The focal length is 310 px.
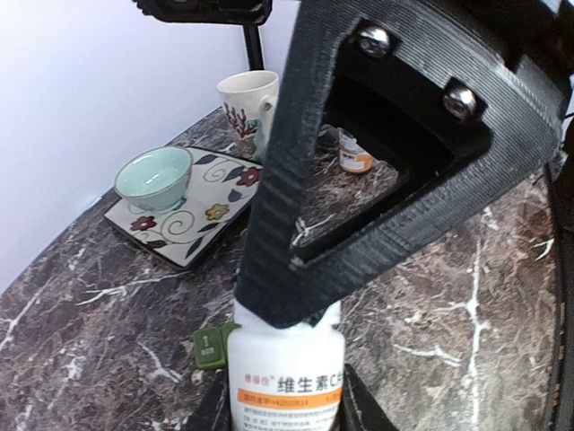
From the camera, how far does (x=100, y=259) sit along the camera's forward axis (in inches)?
15.41

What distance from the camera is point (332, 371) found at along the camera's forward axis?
71 millimetres

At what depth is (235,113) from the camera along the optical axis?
1.382ft

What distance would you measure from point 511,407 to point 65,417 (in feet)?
1.49

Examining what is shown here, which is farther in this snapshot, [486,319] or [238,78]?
[238,78]

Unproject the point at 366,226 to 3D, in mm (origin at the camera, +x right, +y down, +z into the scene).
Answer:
(18, 2, 61)

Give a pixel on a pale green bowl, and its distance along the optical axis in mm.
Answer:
(154, 175), 441 mm

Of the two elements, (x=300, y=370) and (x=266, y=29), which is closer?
(x=300, y=370)

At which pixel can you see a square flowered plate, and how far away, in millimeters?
[211,211], 420 millimeters

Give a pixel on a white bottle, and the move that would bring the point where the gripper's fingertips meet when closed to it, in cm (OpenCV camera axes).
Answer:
(285, 382), offset (-0.1, -1.5, -2.6)

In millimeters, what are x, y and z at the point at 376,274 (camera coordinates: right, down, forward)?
(20, 12, 61)

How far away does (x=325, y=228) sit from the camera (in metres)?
0.38

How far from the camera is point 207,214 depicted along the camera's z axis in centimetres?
41.7

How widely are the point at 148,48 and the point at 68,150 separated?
0.835 ft

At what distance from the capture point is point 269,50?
2.493 feet

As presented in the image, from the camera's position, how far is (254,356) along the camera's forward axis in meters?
0.07

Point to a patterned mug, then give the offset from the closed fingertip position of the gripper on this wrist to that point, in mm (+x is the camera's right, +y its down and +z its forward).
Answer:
(249, 102), offset (-43, -210, 310)

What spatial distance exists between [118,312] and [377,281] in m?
0.30

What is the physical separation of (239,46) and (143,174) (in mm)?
499

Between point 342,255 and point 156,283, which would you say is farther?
point 156,283

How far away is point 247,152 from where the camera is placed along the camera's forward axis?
47.1cm
